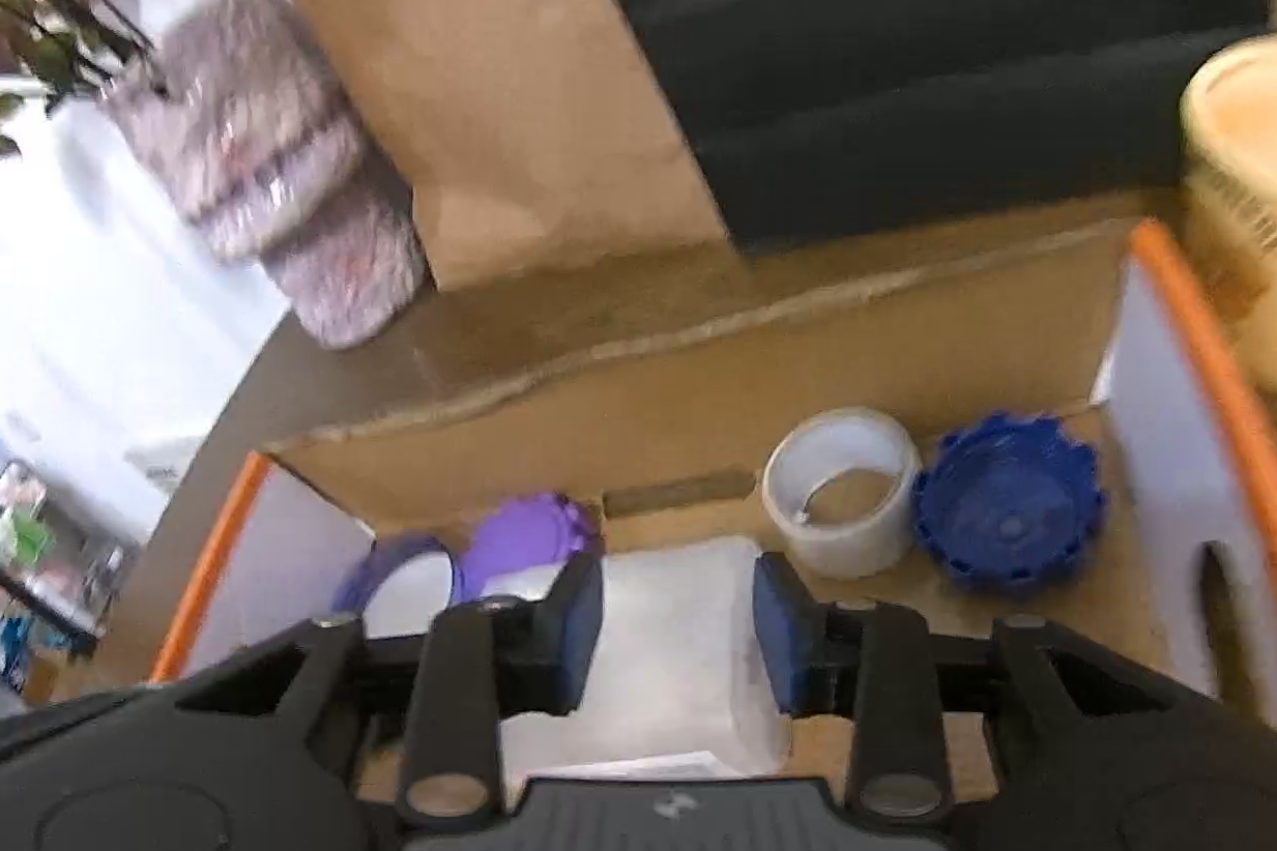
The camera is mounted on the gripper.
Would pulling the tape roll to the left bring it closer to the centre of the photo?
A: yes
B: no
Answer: A
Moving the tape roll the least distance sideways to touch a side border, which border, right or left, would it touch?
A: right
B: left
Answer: A
